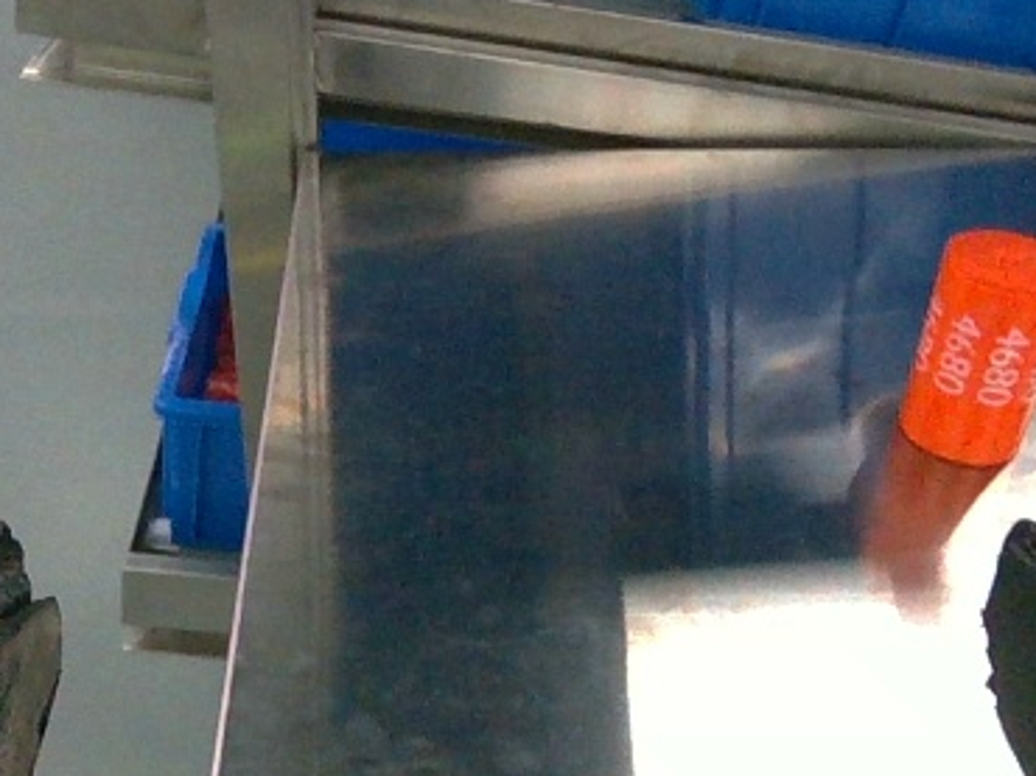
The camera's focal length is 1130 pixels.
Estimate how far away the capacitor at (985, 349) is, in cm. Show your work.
Real size ~ 9.6 cm
Opposite edges: (950, 464), (1021, 234)
Size in the image = sqrt((1021 - 950)**2 + (464 - 234)**2) = 241 px
Depth = focal length * real size / size in the image = 1130 * 9.6 / 241 = 45.0 cm
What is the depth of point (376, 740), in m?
0.33
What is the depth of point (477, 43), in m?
0.75
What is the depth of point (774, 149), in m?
0.75
